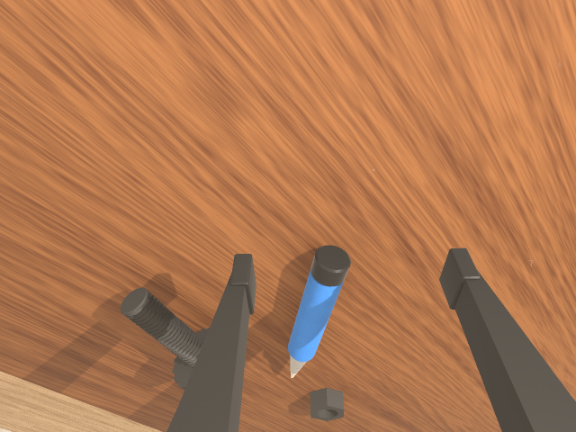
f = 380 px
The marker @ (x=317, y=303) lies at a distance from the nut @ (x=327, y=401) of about 13.3 centimetres.
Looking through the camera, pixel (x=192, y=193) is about 17.1 centimetres away.
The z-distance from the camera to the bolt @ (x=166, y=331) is 20.1 centimetres.
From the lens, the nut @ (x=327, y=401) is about 28.6 centimetres away.
